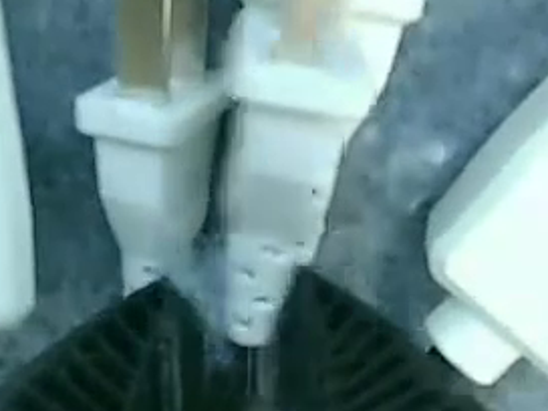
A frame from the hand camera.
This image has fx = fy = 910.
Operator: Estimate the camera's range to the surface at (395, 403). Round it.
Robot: 0.10 meters
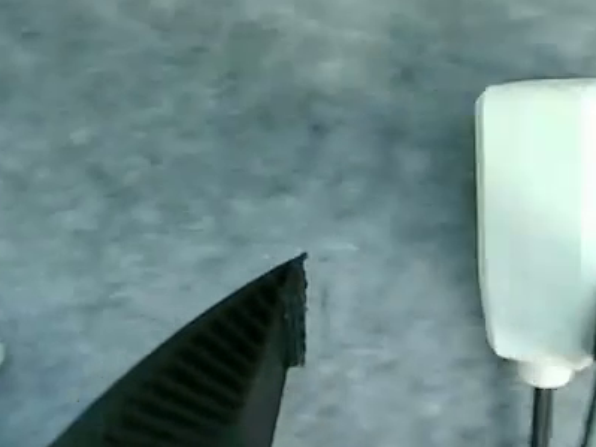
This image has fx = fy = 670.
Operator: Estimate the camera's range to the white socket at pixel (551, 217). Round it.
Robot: 0.12 meters
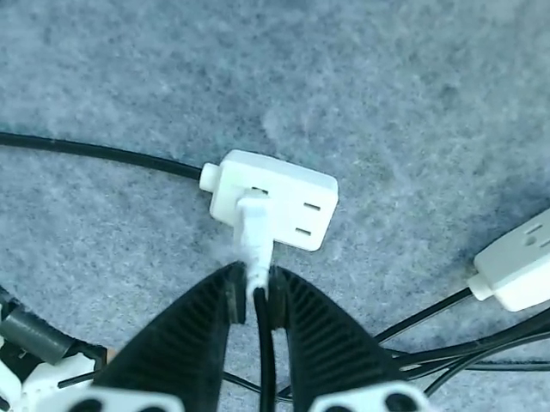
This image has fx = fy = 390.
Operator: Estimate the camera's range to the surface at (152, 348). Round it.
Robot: 0.09 meters
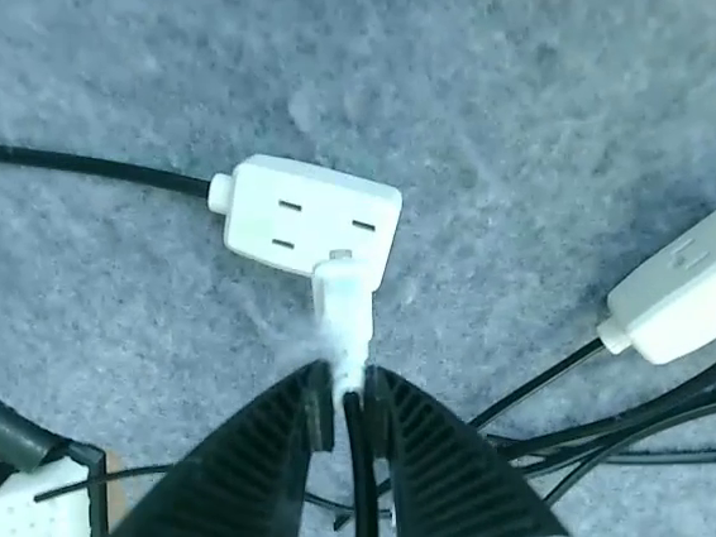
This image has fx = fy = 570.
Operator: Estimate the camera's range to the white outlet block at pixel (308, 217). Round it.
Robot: 0.18 meters
